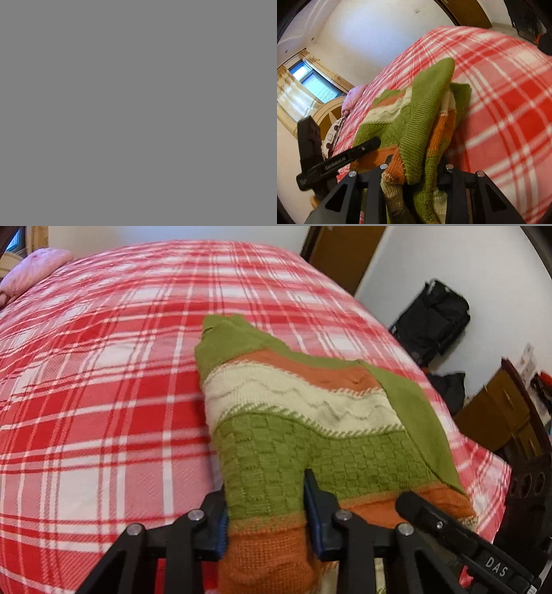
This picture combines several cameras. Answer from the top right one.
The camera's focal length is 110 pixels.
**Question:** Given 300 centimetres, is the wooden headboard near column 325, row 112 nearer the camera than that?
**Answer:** Yes.

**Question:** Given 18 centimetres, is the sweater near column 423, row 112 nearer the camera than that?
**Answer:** Yes.

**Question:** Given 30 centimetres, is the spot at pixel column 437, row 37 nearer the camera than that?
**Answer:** No.

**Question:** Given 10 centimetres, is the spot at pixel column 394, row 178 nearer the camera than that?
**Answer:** Yes.

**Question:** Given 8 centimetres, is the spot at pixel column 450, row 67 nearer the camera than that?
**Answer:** No.

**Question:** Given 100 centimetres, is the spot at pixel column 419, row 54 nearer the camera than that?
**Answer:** Yes.

